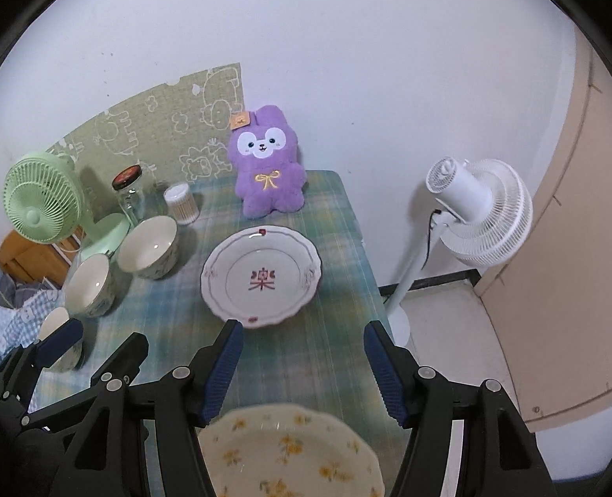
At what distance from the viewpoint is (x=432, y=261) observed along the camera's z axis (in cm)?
99.3

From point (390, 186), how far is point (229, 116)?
1.503ft

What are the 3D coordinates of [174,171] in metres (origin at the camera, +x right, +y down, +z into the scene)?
(-0.320, -0.194, 0.510)

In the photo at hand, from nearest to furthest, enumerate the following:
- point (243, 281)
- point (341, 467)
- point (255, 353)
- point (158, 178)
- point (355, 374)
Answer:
1. point (341, 467)
2. point (355, 374)
3. point (255, 353)
4. point (243, 281)
5. point (158, 178)

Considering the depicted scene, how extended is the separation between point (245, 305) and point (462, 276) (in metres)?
1.256

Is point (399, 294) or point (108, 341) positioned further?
point (399, 294)

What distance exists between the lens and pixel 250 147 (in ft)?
1.348

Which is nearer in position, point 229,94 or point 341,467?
point 341,467

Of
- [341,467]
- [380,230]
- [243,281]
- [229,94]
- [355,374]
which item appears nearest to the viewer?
[341,467]

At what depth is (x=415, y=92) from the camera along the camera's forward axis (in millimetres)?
435

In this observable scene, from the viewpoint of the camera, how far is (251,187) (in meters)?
0.423

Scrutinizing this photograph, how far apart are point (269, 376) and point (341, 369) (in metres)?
0.090

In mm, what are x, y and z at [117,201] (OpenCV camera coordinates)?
(-532, -143, 521)

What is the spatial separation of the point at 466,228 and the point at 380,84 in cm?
39.0

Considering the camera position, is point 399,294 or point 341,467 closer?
point 341,467

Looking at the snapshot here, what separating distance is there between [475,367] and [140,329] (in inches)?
50.72

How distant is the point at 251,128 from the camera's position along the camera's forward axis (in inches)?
16.33

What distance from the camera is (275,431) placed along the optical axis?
0.610ft

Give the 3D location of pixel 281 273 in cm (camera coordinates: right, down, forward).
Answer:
(-3.8, 3.8, 36.6)

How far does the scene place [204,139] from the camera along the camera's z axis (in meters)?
0.469

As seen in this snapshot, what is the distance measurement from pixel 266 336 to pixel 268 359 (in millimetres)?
33

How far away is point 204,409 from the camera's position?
2.33 inches

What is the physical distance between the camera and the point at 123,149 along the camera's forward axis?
1.389ft
